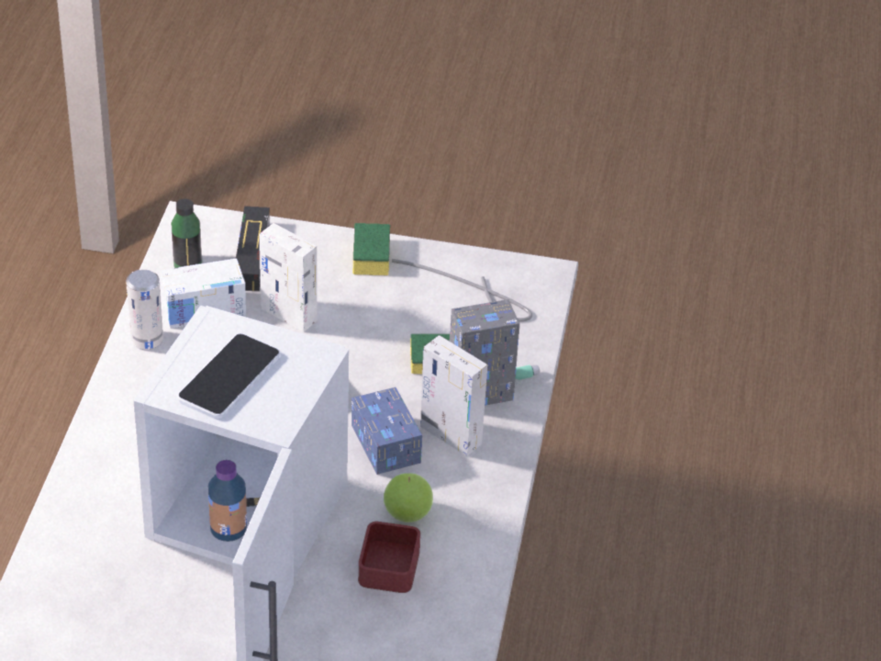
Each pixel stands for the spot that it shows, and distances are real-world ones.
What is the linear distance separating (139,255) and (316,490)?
173.8cm

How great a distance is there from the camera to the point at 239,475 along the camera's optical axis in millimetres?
3252

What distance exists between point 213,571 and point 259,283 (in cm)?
62.3

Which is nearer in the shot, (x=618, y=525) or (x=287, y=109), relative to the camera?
(x=618, y=525)

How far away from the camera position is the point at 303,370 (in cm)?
303.8

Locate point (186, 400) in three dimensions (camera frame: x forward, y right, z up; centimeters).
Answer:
(297.2, -35.5, -9.8)

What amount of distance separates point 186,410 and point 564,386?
162.7 cm

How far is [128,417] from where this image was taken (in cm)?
335.7

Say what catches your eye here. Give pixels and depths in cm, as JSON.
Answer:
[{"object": "plug", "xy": [527, 372], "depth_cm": 344.3}]

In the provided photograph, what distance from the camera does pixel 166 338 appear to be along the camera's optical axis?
3.495 metres

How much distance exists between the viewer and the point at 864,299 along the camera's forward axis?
4.715 metres

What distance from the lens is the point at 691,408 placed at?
444.0 cm

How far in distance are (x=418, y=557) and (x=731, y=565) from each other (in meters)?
1.148

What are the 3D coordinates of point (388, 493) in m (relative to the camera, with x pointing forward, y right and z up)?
(3.184, -0.078, -0.244)

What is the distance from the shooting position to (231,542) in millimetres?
3151

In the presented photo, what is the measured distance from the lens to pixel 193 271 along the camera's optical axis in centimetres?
350.9

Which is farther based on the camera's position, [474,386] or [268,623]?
[474,386]
